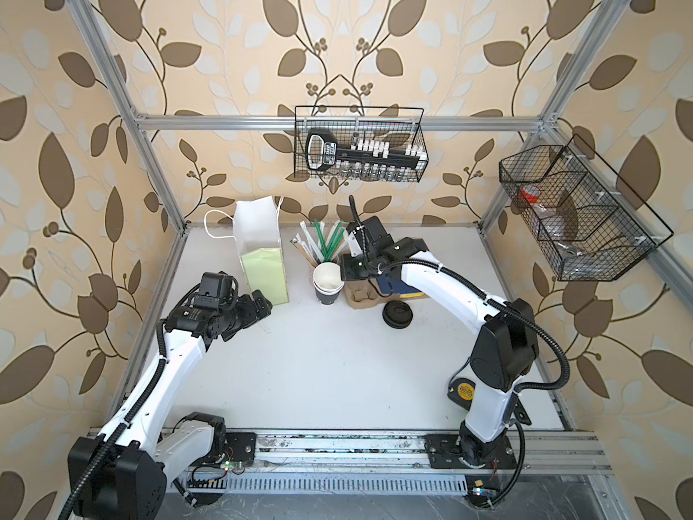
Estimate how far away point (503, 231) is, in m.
1.170
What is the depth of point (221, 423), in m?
0.685
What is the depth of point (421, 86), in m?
0.868
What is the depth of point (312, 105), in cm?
91.3
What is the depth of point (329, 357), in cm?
89.2
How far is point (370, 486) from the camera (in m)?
0.714
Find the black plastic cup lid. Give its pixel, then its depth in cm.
(396, 314), 96.3 cm
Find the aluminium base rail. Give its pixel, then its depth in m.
(257, 461), 0.739 m
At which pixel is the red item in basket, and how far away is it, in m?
(527, 192), 0.878 m
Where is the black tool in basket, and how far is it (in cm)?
(323, 153), 86.1 cm
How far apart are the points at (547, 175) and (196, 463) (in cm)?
117.3
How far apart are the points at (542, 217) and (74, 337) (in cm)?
109.9
